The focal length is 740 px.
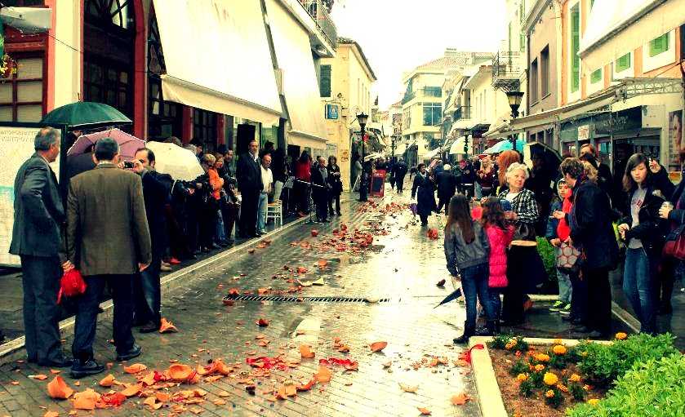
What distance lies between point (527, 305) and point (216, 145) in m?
13.8

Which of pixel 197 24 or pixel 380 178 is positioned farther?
pixel 380 178

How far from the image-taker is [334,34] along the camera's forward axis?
3706cm

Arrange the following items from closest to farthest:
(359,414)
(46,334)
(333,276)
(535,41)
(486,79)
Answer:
(359,414)
(46,334)
(333,276)
(535,41)
(486,79)

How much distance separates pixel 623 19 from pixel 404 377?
3746 millimetres

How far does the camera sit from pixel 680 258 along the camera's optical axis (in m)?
6.27

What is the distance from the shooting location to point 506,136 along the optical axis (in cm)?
3200

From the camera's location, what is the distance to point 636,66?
15.8 m

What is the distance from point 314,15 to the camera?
33125 millimetres

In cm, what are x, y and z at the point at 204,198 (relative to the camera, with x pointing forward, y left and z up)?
(1292, 241, 17)

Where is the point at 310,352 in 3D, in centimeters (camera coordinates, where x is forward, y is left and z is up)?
(663, 29, -129)

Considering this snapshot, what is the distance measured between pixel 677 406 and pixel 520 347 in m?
3.08

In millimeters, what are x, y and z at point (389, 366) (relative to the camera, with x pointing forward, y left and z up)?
(6254, -394, -1340)

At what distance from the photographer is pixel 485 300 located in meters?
7.25

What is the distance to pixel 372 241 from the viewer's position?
16203mm

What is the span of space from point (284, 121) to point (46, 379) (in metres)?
18.8

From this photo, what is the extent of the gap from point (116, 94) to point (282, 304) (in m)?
7.59

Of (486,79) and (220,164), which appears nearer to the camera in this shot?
(220,164)

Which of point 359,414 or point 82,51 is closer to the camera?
point 359,414

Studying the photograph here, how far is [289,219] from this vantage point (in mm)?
21062

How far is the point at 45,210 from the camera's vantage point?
6109mm

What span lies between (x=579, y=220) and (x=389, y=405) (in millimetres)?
2968

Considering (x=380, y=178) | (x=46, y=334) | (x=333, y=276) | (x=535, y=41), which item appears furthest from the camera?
(x=380, y=178)
